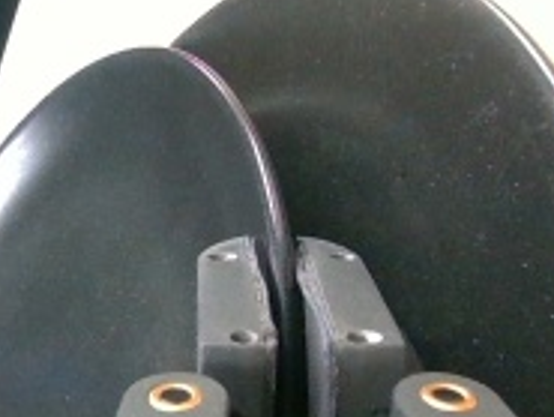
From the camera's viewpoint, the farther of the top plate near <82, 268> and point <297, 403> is the top plate near <82, 268>.
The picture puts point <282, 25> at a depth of 20 cm.
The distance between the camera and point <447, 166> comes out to 13 cm.
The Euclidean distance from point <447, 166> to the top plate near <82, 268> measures 15 cm.
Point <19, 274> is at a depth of 26 cm.
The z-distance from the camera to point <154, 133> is 21 cm.
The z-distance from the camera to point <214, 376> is 8 cm.
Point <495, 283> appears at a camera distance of 10 cm.
